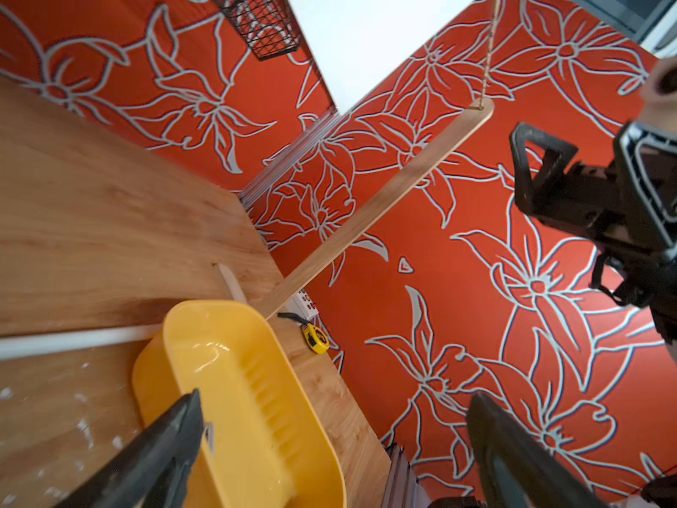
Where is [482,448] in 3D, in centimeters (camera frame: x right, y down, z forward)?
(4.5, 5.7, 9.1)

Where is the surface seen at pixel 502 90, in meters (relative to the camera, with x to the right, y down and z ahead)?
(0.401, -0.377, 0.692)

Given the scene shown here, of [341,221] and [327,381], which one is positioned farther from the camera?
[341,221]

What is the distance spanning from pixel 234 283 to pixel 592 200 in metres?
0.48

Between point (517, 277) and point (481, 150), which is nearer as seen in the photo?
point (517, 277)

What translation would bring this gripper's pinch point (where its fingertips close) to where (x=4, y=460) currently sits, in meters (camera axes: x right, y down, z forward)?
(-0.203, 0.070, 0.079)

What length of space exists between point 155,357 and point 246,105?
0.56m

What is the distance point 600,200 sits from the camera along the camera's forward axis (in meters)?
0.25

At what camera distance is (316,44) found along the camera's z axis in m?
0.15

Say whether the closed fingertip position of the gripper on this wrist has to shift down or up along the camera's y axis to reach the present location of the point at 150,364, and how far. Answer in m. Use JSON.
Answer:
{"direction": "down", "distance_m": 0.042}

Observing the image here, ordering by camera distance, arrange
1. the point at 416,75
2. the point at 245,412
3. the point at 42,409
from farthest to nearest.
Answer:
the point at 416,75 → the point at 245,412 → the point at 42,409

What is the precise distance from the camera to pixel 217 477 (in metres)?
0.21

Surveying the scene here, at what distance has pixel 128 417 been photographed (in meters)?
0.24

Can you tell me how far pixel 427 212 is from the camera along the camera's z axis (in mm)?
711

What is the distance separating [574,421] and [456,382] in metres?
0.22

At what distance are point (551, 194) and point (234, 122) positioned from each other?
62.7 cm

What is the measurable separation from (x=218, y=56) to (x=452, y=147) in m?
0.46

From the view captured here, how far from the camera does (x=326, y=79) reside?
172 mm

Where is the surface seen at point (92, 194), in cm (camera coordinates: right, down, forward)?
(-31.4, -7.1, 35.9)

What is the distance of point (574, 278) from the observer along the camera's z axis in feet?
1.98

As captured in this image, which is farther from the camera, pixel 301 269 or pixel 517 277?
pixel 517 277

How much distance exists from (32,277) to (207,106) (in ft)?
1.49

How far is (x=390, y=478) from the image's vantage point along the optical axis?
0.55 m

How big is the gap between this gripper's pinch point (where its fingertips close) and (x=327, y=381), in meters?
0.51

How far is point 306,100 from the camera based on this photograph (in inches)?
28.73

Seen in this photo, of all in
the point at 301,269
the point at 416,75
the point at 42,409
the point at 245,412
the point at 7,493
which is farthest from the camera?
the point at 416,75

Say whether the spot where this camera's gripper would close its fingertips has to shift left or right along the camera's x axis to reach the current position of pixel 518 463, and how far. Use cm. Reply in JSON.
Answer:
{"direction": "right", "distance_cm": 4.6}
